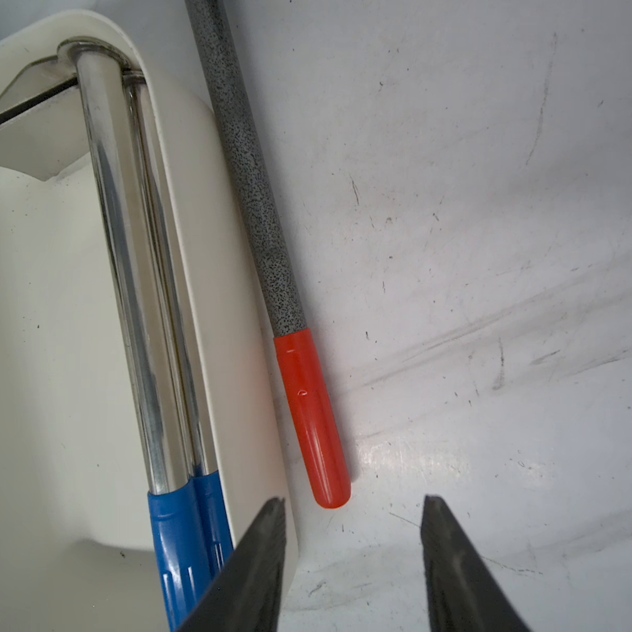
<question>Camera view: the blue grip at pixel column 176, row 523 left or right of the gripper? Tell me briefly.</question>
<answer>Confirmed: left.</answer>
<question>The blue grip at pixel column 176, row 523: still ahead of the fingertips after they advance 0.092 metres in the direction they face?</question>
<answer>Nope.</answer>
